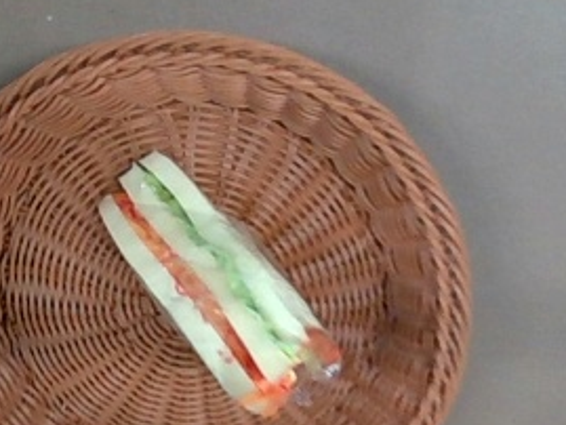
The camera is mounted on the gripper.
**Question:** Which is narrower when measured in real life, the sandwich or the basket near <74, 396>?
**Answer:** The sandwich

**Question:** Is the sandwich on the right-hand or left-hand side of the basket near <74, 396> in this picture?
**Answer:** Right

